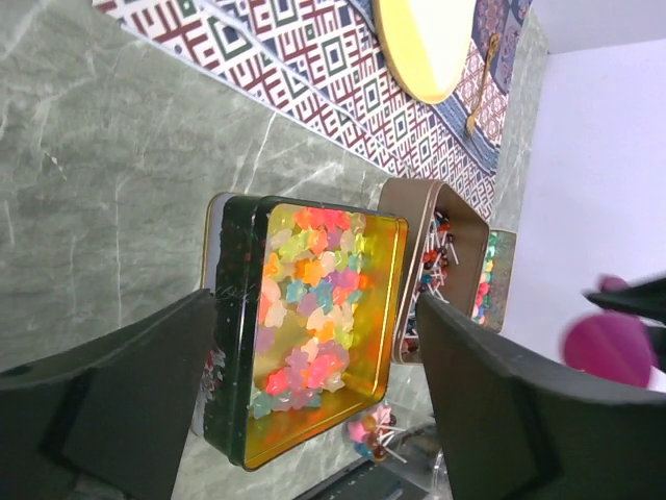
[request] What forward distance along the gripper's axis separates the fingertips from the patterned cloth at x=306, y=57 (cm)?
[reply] 22.5 centimetres.
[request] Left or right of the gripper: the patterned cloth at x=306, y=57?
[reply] Left.
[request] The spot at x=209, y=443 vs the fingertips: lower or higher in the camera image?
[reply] Lower.
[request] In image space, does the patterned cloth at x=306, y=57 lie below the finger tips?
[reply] No.
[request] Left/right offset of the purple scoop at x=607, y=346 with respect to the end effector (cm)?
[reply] Right: 17.7 centimetres.
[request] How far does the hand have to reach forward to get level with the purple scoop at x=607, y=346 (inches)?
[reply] 1.4 inches.
